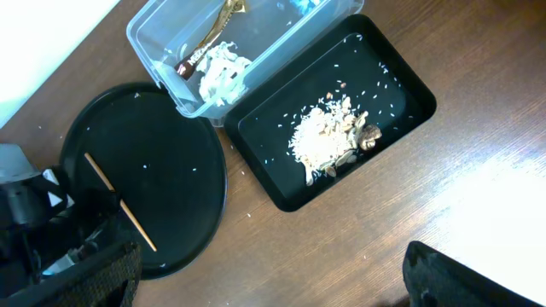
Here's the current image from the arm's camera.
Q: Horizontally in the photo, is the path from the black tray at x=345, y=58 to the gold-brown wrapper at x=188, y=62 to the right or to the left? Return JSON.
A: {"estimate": "left"}
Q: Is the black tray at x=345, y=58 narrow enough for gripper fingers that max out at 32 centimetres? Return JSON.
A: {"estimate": true}
